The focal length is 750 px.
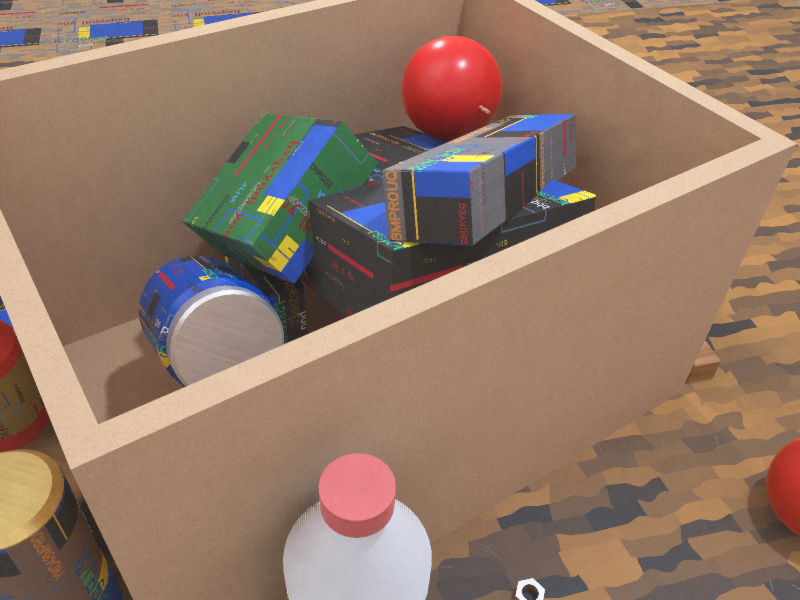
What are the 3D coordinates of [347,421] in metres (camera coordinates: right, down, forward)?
(-0.023, 0.054, 0.330)

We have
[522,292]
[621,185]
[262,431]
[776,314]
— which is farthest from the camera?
[776,314]

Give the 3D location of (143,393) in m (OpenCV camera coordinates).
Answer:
(-0.188, 0.069, 0.548)

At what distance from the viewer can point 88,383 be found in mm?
552

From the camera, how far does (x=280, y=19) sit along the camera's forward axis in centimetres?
51.4

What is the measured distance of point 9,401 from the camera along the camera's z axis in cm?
48.6

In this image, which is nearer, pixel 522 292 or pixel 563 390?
pixel 522 292

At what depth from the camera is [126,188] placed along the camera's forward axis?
526mm

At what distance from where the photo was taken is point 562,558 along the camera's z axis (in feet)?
1.541

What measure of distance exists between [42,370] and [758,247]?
636mm

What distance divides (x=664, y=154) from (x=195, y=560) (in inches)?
14.50

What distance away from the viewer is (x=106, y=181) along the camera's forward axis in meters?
0.514

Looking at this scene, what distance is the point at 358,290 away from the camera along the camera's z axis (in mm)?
424

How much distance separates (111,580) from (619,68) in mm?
438

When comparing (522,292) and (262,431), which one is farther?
(522,292)

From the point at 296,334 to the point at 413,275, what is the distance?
186 millimetres

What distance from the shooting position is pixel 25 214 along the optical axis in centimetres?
49.5

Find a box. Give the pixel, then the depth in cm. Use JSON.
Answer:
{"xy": [278, 191], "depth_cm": 44.8}
